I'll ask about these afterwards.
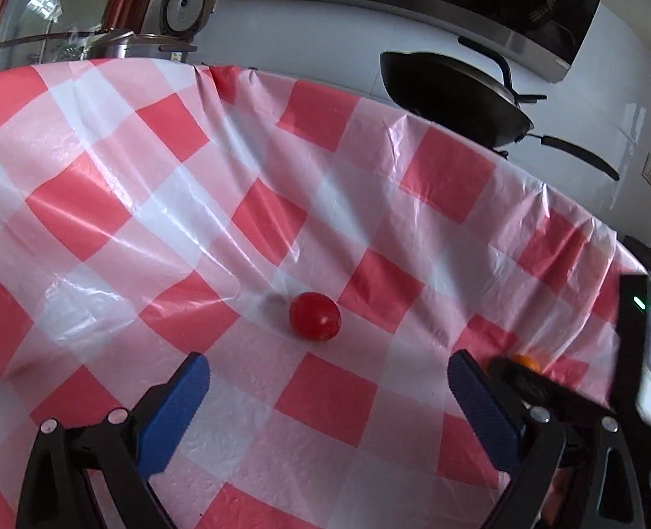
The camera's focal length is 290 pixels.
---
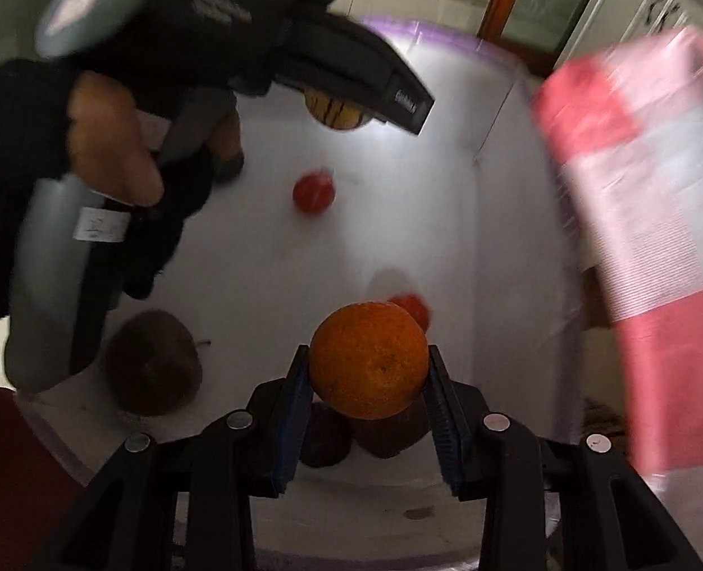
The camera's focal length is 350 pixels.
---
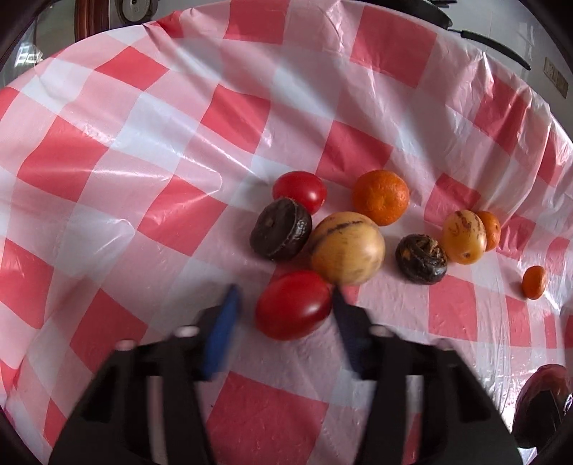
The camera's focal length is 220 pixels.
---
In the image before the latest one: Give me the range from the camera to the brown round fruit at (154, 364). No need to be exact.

181 mm.

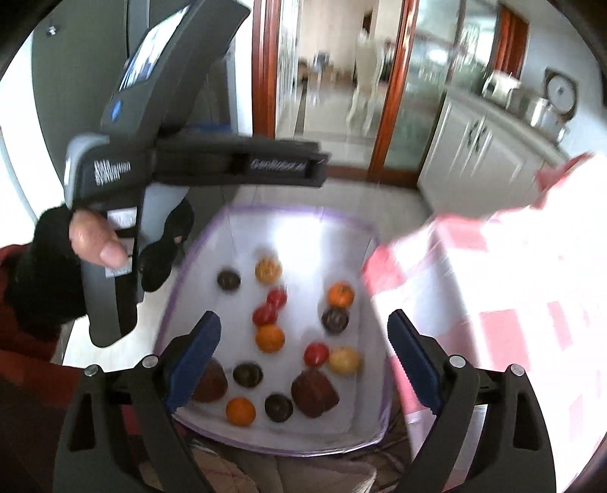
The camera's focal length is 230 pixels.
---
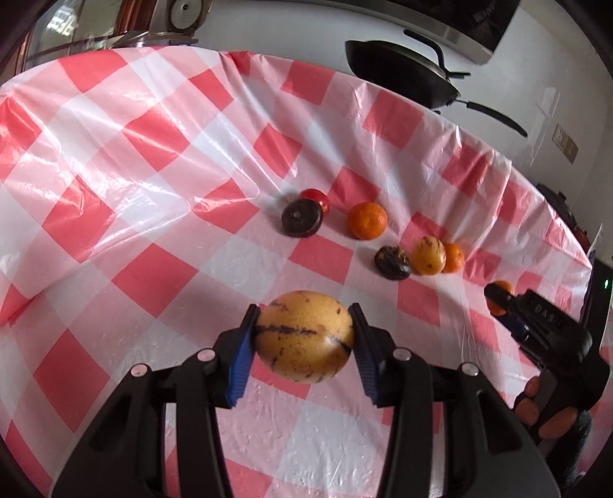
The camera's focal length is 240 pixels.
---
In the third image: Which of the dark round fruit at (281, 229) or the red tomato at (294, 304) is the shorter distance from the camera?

The red tomato.

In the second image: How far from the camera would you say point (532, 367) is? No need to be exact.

156 mm.

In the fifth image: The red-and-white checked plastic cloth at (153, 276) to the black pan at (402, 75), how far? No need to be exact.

540 mm.

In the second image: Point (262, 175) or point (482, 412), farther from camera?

Point (262, 175).

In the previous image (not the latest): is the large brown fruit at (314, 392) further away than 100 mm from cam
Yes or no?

Yes.

